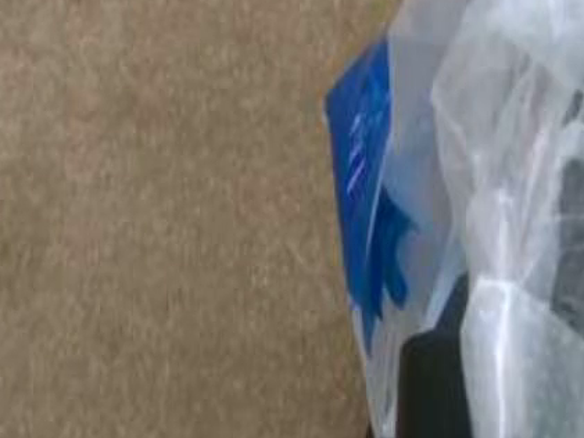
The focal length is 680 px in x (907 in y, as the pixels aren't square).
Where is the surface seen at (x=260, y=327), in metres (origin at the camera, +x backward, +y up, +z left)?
(-0.399, -0.047, 0.017)

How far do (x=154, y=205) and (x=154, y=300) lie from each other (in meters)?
0.046

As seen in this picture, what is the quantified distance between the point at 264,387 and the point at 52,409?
0.111 meters

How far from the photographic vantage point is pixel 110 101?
0.456 meters

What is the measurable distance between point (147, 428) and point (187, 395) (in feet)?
0.080

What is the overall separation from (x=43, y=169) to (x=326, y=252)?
170 millimetres

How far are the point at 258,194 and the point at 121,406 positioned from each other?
12.2 centimetres

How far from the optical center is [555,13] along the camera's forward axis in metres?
0.107

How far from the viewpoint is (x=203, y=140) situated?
1.457 ft

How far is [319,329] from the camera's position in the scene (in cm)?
39.7

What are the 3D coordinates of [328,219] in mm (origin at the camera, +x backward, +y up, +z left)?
(-423, -1, -23)

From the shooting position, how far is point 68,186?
43.5cm

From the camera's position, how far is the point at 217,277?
0.411 meters

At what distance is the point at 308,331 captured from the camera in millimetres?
397

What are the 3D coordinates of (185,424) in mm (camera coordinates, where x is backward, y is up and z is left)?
(-380, -85, 57)

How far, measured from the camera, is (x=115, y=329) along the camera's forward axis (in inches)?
15.81

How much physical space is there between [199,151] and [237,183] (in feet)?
0.095

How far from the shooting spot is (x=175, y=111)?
45.3 centimetres
